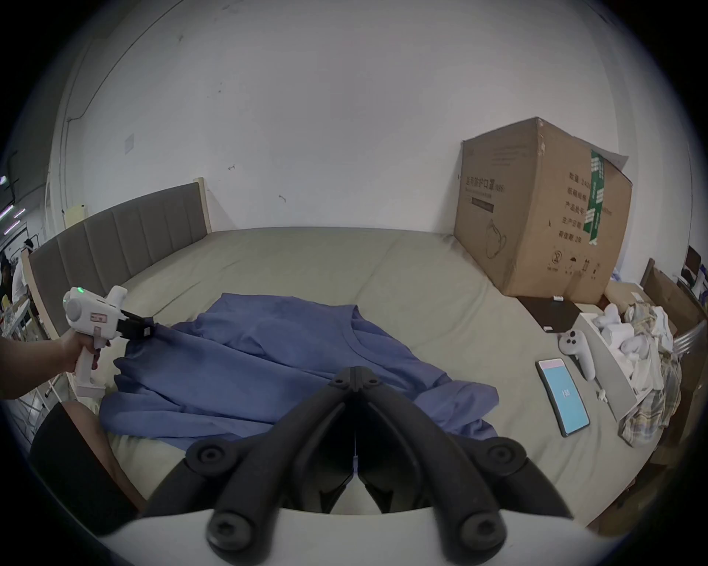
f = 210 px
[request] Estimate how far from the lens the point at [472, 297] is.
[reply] The point at [472, 297] sits about 19.2 inches away.
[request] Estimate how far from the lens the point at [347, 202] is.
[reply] The point at [347, 202] sits about 40.5 inches away.
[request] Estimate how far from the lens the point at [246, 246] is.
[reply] The point at [246, 246] sits about 33.0 inches away.
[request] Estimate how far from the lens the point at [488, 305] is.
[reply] The point at [488, 305] sits about 17.9 inches away.
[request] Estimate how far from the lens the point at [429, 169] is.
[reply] The point at [429, 169] sits about 34.9 inches away.
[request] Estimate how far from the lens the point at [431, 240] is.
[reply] The point at [431, 240] sits about 35.5 inches away.
